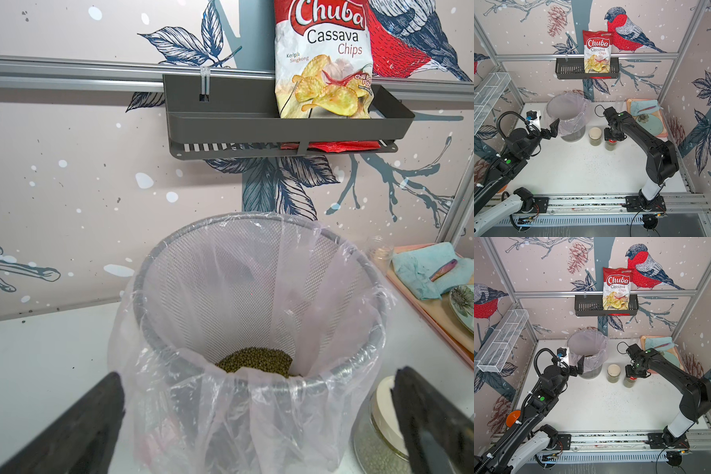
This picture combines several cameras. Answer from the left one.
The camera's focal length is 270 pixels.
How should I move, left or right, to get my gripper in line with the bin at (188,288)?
Left!
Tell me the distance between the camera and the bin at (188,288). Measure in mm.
Depth: 337 millimeters.
